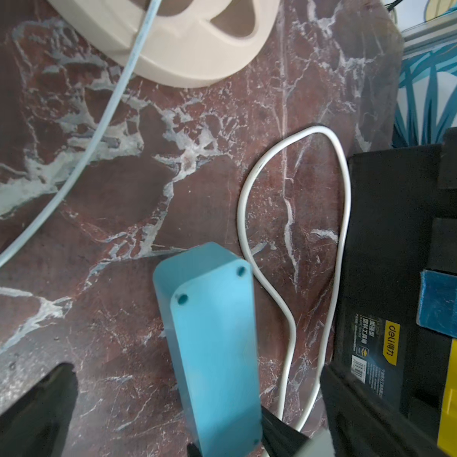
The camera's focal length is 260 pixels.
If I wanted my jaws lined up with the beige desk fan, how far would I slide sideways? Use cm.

Should be 0.7 cm right.

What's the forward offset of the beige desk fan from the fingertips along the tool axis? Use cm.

Something like 14.6 cm.

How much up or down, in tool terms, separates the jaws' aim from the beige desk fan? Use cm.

Jog 11.7 cm up.

